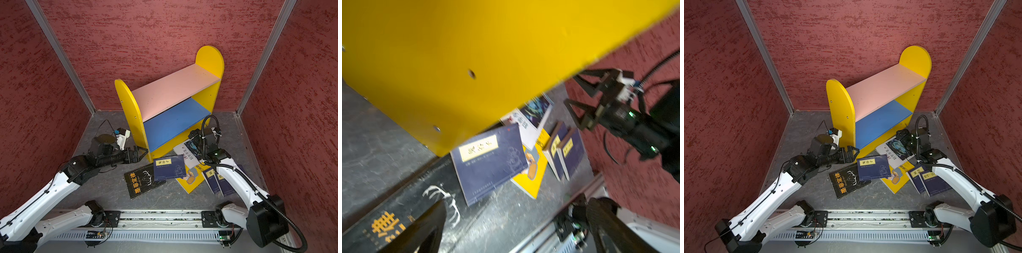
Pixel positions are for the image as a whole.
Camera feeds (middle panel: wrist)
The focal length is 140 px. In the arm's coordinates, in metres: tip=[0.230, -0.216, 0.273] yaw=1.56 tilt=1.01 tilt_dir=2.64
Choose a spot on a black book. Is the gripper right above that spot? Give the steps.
Black book: at (388, 218)
Where the gripper would land: (438, 194)
Error right in the picture ≈ -0.070 m
Error up in the picture ≈ -0.032 m
Picture right, in the arm's axes = (cos(yaw), sin(yaw)) = (cos(1.56), sin(1.56)) = (0.011, 1.000)
Picture up, in the arm's axes = (-sin(yaw), cos(yaw)) = (-1.000, 0.011)
Move = error right × picture right + error up × picture up = -0.070 × (0.011, 1.000) + (-0.032) × (-1.000, 0.011) = (0.031, -0.070) m
New position = tip + move = (0.230, -0.216) + (0.031, -0.070) = (0.261, -0.286) m
Distance to move = √(0.031² + (-0.070)²) = 0.077 m
Lined up (within 0.02 m)? 0.077 ≥ 0.02, so no
